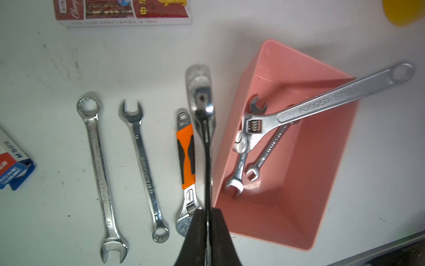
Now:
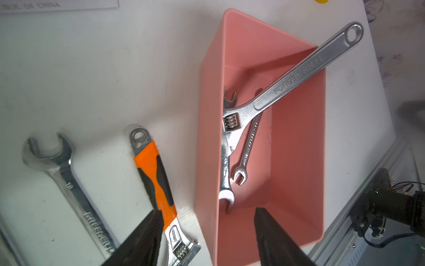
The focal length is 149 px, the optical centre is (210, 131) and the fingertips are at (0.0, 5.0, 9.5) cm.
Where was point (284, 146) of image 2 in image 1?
[301, 162]
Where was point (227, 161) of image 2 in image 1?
[244, 157]
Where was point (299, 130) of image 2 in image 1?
[319, 151]
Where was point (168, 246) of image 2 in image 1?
[184, 201]
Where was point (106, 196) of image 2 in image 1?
[154, 151]
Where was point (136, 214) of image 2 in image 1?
[169, 171]
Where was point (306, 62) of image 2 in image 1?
[338, 90]
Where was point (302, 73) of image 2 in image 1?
[332, 99]
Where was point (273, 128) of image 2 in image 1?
[296, 144]
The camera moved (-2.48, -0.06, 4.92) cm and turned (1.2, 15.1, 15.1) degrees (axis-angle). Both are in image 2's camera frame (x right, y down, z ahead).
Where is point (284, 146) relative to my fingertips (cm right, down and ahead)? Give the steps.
Match in image 1: (301, 162)
Lens distortion: small
Without the rotation = (301, 162) rotated by (-1.2, -15.1, -15.1) degrees = (259, 144)
Disparity in x = 259 - 284 = -25 px
Pixels from centre = 259 - 210 = 49 px
Depth = (focal length × move right - pixels from centre × move ahead) / disparity = (149 × (-2.48) - 49 × 4.92) / (-25) = (-369.52 - 241.08) / (-25) = -610.6 / (-25) = 24.4 cm
Right of the camera ≈ 12.1 cm
Down from the camera ≈ 2.3 cm
Offset = (right, down, depth) - fingertips = (12.1, 2.3, 24.4) - (0.0, 5.0, 9.5) = (12.1, -2.7, 14.9) cm
Is that point where the fingertips would close? no
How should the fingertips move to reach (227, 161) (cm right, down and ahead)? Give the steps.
Match in image 1: (244, 157)
Lens distortion: small
Without the rotation = (244, 157) rotated by (-1.2, -15.1, -15.1) degrees = (210, 155)
Disparity in x = 210 - 227 = -17 px
Pixels from centre = 210 - 210 = 0 px
Depth = (focal length × move right - pixels from centre × move ahead) / disparity = (149 × (-2.48) - 0 × 4.92) / (-17) = (-369.52 - 0) / (-17) = -369.52 / (-17) = 21.7 cm
Right of the camera ≈ 2.5 cm
Down from the camera ≈ 4.1 cm
Offset = (right, down, depth) - fingertips = (2.5, 4.1, 21.7) - (0.0, 5.0, 9.5) = (2.5, -0.9, 12.2) cm
Is that point where the fingertips would close? no
